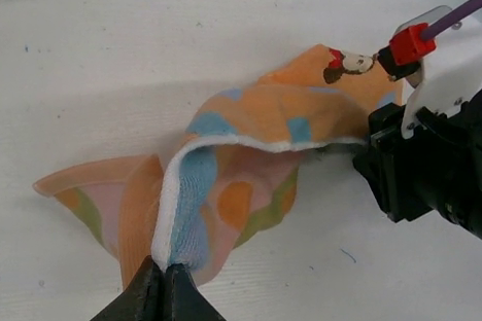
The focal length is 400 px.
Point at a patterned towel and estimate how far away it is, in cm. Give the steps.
Position in the image: (226, 188)
Edge pixels: (99, 242), (400, 96)
Span in the image = sqrt((400 - 99)^2 + (242 - 96)^2) = 335 px
Real span: about 32.6 cm
Depth = focal length * real span / span in the image = 400 * 32.6 / 335 = 38.9 cm
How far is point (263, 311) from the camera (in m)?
0.391
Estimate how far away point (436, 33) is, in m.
0.246
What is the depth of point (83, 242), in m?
0.350
